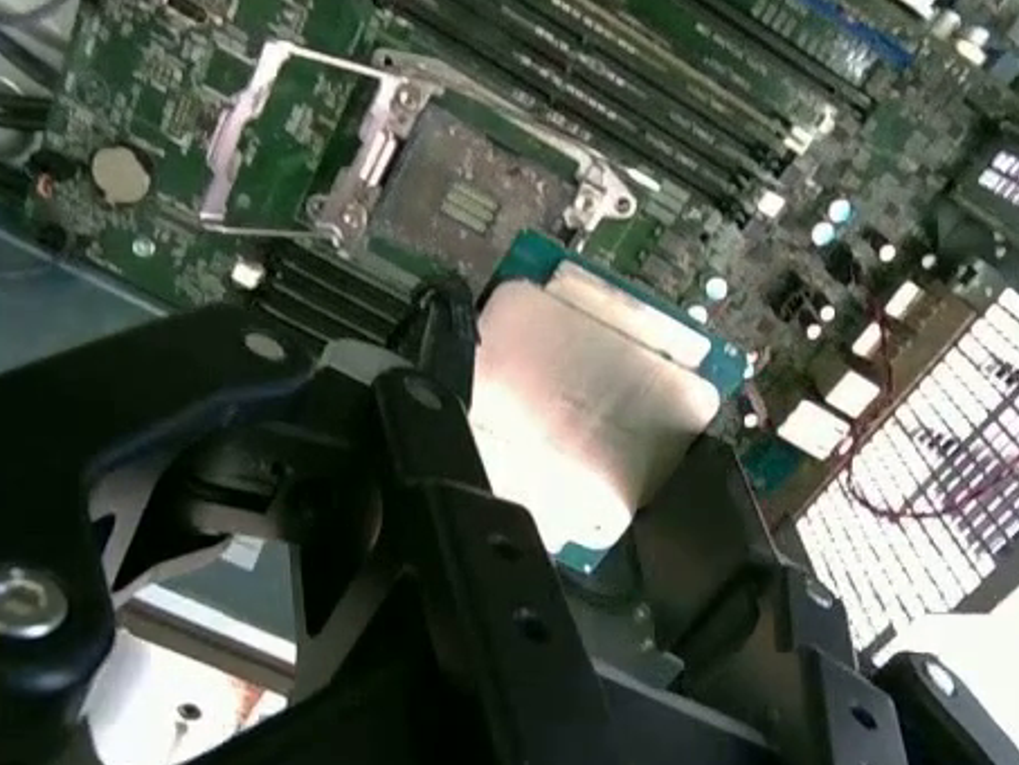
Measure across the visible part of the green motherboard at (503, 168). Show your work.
Physical size: about 32.4 cm
Endpoints: (37, 168), (959, 168)
Size in the image = 959 - 37 = 922 px
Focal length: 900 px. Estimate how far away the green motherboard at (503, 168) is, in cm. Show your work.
Distance from the camera = focal length * physical size / size in the image = 900 * 32.4 / 922 = 31.6 cm
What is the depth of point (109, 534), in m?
0.09
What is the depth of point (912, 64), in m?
0.29
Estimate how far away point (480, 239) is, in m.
0.33
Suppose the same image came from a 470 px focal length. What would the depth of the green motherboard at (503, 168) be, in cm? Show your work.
Distance from the camera = focal length * physical size / size in the image = 470 * 32.4 / 922 = 16.5 cm
